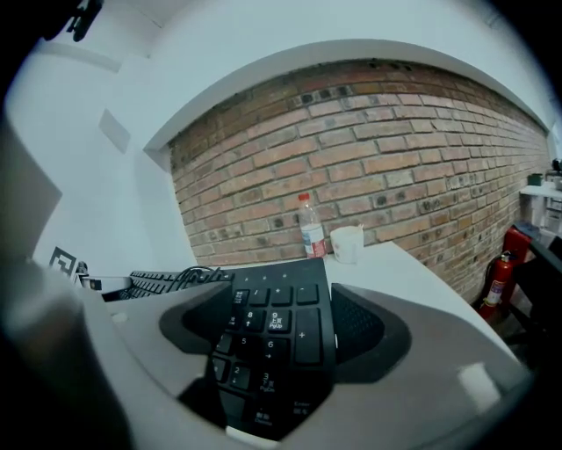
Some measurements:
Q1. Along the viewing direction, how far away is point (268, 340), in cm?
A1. 6.5

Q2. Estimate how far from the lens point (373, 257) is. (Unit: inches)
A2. 13.3

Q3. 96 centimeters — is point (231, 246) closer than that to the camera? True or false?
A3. true

